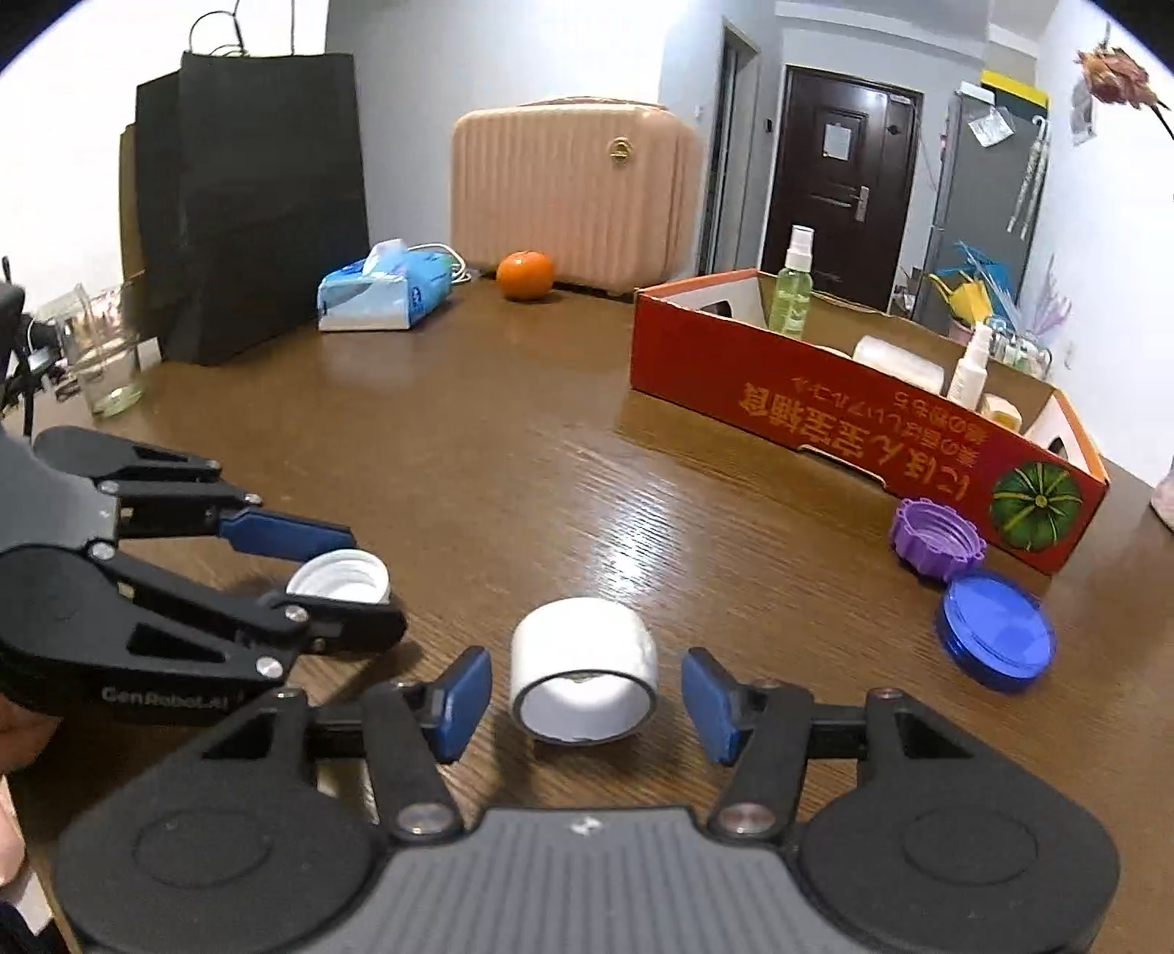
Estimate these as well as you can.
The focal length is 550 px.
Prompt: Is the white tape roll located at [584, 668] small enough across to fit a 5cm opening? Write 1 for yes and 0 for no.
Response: 1

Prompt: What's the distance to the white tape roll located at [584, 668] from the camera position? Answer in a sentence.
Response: The distance between the lens and the white tape roll located at [584, 668] is 12.3cm.

